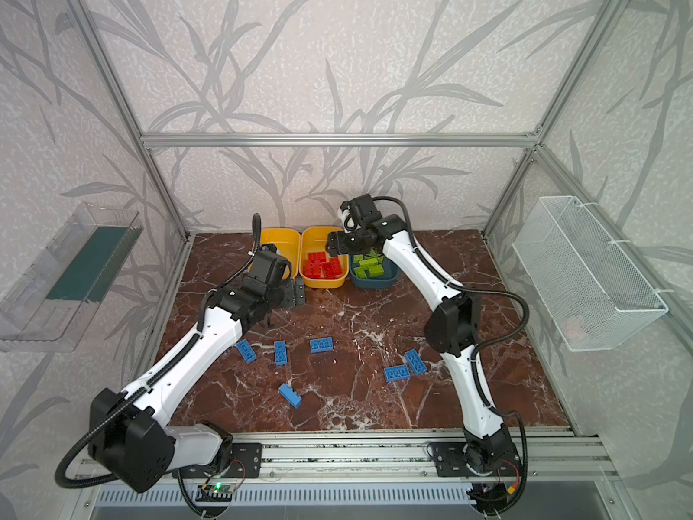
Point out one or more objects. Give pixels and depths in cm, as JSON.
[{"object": "teal bin", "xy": [383, 282], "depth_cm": 107.7}]
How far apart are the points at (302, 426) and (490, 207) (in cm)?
99.3
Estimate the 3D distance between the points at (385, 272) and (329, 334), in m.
0.298
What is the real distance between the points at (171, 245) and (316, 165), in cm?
62.8
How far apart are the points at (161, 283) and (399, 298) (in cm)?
82.8
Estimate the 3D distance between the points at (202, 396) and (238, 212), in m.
0.649
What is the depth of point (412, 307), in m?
1.022
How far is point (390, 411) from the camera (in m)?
0.825
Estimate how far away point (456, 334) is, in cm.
60.9
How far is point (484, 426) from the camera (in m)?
0.644
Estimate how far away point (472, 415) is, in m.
0.647
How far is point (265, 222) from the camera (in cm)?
124.0
